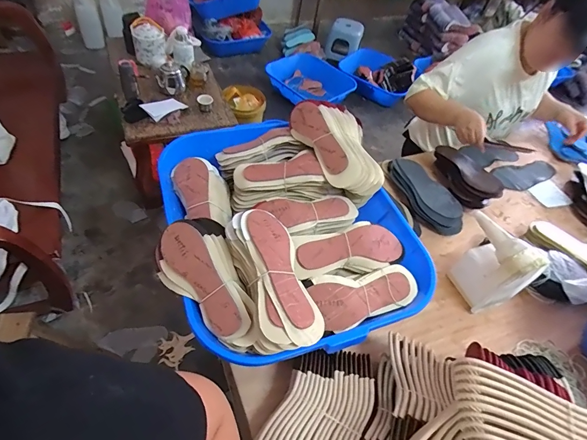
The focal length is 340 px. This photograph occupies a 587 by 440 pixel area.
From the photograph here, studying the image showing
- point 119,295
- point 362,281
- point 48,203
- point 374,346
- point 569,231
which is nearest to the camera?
point 362,281

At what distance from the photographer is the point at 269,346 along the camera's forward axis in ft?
1.842

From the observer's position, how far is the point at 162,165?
81.0 cm

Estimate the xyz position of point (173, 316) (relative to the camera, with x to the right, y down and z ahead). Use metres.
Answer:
(-0.508, 0.407, 1.405)

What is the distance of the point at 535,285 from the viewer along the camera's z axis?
3.053 ft

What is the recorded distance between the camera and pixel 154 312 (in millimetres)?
1415

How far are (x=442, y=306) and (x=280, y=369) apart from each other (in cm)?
43.4

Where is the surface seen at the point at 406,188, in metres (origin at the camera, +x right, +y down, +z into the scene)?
(0.347, -0.099, 1.069)

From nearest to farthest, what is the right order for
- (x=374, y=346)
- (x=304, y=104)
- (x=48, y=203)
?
1. (x=374, y=346)
2. (x=304, y=104)
3. (x=48, y=203)

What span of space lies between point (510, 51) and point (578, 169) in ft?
1.566

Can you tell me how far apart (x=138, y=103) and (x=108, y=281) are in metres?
0.818

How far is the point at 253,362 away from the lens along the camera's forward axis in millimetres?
552

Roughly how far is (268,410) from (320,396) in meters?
0.111

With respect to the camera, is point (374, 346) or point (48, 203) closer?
point (374, 346)

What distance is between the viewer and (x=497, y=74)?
3.882 ft

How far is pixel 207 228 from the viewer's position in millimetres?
635

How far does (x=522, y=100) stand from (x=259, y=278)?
1.214m

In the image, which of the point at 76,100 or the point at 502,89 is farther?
the point at 76,100

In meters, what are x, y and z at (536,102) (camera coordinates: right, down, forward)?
(0.869, -0.421, 1.260)

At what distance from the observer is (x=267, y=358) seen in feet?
1.831

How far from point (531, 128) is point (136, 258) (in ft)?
6.010

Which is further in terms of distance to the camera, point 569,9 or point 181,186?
point 569,9

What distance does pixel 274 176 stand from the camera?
81.5 centimetres
